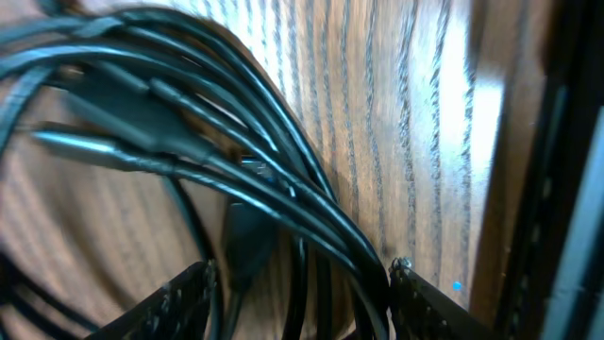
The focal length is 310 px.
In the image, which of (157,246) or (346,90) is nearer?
(346,90)

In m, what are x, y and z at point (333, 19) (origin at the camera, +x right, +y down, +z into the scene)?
(0.008, -0.041, 0.082)

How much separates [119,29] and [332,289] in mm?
105

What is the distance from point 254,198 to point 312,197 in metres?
0.02

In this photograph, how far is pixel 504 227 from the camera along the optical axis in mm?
99

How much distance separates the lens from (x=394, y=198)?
0.10 metres

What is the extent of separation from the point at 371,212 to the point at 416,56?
4.9 cm

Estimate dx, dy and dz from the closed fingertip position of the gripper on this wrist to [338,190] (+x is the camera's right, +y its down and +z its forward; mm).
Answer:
(12, -27, 4)

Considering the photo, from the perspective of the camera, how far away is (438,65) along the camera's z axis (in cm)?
8.4

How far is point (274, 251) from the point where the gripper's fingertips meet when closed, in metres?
0.02

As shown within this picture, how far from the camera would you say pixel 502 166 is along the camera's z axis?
3.65 inches

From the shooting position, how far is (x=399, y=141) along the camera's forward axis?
0.09m

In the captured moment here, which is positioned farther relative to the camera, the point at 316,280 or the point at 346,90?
the point at 316,280

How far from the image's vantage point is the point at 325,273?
0.11m

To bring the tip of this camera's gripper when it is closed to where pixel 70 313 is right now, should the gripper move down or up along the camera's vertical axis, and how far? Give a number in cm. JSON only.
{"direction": "down", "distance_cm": 2.6}

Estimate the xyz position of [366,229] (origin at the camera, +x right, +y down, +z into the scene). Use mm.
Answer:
(21, 20, 103)

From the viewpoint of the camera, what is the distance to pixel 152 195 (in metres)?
0.10

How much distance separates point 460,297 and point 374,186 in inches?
2.16

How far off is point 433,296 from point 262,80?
2.78 inches

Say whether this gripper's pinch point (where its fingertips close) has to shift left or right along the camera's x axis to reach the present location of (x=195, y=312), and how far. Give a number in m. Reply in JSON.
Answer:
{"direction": "left", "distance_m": 0.028}

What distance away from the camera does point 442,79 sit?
8.5 cm

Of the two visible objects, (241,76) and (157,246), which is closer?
(241,76)

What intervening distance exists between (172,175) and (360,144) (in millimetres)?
57

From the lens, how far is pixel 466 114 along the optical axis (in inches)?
3.46

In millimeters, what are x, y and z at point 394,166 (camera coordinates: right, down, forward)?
(28, -1, 95)
